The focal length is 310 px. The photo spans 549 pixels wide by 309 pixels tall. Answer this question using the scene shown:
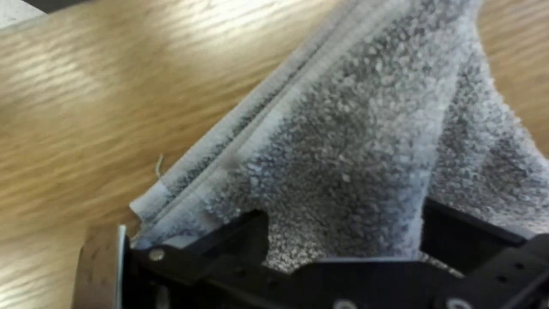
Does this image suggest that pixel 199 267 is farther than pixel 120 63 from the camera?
No

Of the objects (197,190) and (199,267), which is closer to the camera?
(199,267)

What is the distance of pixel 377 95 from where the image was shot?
0.12 meters

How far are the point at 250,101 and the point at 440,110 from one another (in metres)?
0.07

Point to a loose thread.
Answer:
(158, 167)

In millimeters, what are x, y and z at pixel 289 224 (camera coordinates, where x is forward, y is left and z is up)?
(137, -7, -30)

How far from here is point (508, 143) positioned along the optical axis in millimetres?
134

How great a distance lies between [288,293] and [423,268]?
0.04 meters

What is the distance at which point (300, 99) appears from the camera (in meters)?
0.12

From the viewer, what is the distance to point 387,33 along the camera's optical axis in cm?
11.6

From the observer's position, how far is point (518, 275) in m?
0.08

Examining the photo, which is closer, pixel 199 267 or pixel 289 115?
pixel 199 267

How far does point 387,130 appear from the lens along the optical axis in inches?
4.76

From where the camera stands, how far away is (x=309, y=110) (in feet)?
0.41

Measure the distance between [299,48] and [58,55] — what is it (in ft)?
0.30

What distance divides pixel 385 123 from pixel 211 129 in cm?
6.9

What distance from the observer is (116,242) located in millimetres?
95

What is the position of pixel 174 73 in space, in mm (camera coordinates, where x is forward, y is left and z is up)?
(127, 40, 33)
